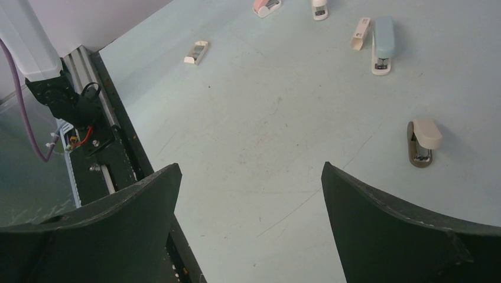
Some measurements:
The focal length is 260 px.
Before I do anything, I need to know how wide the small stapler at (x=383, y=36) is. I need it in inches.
1.3
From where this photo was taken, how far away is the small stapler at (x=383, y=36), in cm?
41.1
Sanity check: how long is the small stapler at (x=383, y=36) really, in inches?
4.1
